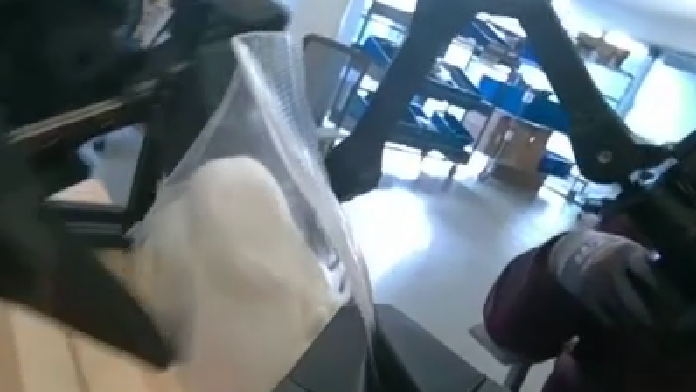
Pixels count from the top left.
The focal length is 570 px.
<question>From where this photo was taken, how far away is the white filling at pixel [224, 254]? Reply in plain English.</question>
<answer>The estimated depth of the white filling at pixel [224, 254] from the camera is 12.7 centimeters.</answer>
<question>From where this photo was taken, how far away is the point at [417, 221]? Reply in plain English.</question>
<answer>The estimated depth of the point at [417, 221] from the camera is 381.8 centimeters.</answer>
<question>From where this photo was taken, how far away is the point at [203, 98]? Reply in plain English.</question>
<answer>The estimated depth of the point at [203, 98] from the camera is 18.5 centimeters.</answer>
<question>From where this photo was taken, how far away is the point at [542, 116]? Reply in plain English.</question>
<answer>The estimated depth of the point at [542, 116] from the camera is 518.1 centimeters.</answer>
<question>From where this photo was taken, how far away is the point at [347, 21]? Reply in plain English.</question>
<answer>The estimated depth of the point at [347, 21] from the camera is 456.9 centimeters.</answer>
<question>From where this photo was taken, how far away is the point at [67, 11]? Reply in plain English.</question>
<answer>The estimated depth of the point at [67, 11] from the camera is 17.1 centimeters.</answer>
